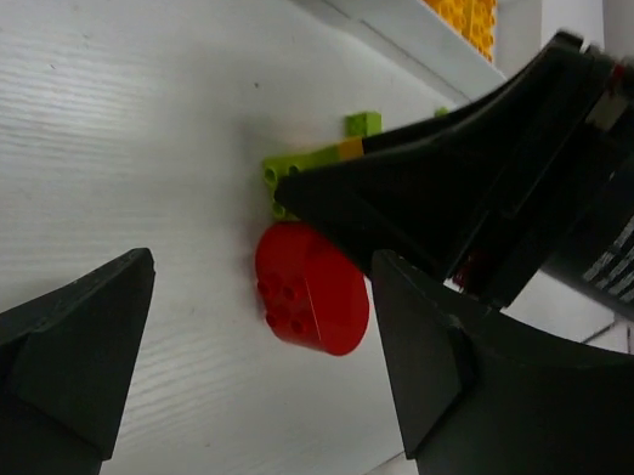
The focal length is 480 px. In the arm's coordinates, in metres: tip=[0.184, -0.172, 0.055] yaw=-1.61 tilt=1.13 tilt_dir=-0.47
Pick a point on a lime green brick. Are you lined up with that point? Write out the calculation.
Lime green brick: pixel (363, 124)
Going straight down, the gripper lands at: (174, 255)
Error right in the image ~ 0.108 m
Error up in the image ~ 0.070 m
Image right, in the arm's axes = (cos(yaw), sin(yaw)) = (cos(-1.61), sin(-1.61)) = (-0.039, -0.999)
Image up, in the arm's axes = (-sin(yaw), cos(yaw)) = (0.999, -0.039)
Move = error right * image right + error up * image up = 0.108 * (-0.039, -0.999) + 0.070 * (0.999, -0.039) = (0.066, -0.111) m
Goal = tip + move = (0.184, -0.172) + (0.066, -0.111) = (0.250, -0.283) m
Length of the move = sqrt(0.066**2 + (-0.111)**2) = 0.129 m
Lined up (within 0.02 m)? 0.129 >= 0.02, so no
